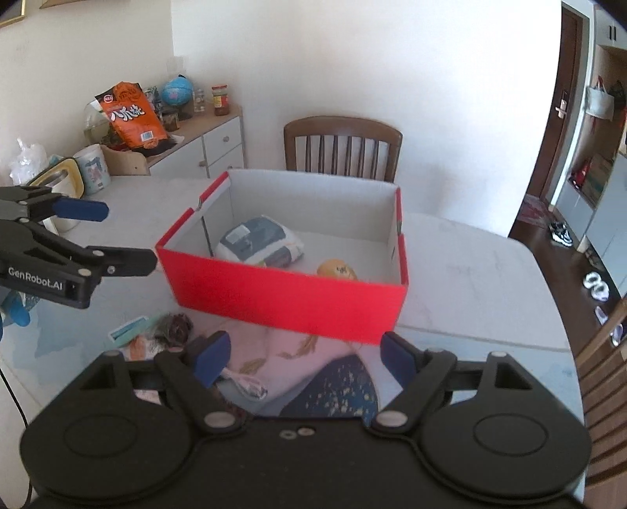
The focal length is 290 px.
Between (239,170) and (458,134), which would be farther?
(458,134)

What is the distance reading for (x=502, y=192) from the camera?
3.364 feet

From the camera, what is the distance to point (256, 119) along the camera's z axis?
1.152 m

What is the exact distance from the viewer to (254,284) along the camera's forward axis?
30.1 centimetres

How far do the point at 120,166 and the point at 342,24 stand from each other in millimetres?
914

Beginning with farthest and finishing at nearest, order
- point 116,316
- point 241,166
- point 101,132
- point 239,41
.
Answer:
point 241,166 > point 239,41 > point 101,132 > point 116,316

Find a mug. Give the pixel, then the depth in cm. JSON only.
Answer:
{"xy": [92, 168], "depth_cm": 62.1}

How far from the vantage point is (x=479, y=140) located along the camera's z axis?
3.045 feet

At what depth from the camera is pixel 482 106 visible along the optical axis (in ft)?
2.738

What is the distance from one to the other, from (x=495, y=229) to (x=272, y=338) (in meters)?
1.253

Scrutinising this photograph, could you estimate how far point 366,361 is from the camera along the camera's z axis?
0.322 meters

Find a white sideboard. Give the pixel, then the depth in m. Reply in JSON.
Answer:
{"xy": [196, 149], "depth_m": 0.916}

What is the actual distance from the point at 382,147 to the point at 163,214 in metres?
0.859

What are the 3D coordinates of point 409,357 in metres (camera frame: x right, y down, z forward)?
(0.038, 0.033, 0.100)

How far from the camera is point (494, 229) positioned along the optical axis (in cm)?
115.1

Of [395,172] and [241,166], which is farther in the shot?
[241,166]

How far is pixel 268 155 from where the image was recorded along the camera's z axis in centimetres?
126.0

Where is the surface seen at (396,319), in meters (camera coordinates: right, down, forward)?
(0.095, 0.055, 0.296)

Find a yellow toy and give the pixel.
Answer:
(337, 270)

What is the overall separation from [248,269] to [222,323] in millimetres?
115
